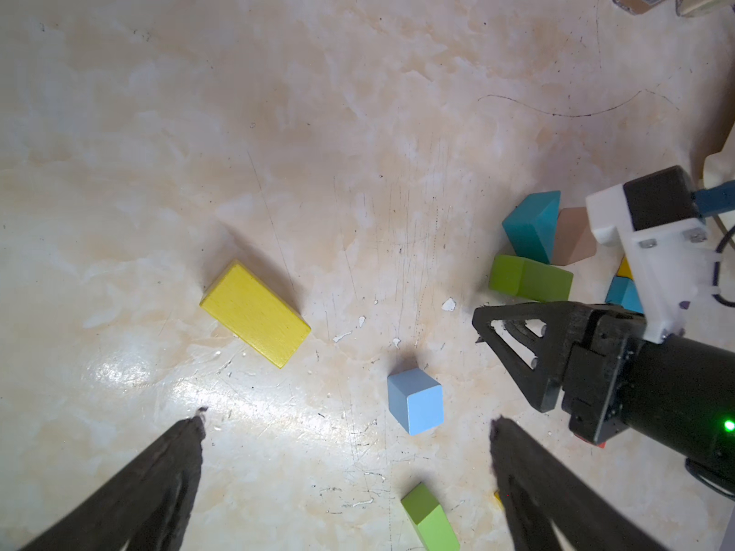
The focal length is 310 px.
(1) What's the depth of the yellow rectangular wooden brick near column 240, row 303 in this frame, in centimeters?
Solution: Depth: 17.2 centimeters.
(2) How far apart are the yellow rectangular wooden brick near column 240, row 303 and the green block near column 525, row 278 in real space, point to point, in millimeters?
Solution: 216 millimeters
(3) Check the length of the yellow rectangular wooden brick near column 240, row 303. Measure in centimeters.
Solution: Estimated 5.9 centimeters.
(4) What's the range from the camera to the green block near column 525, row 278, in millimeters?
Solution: The camera is 246 millimeters from the green block near column 525, row 278.
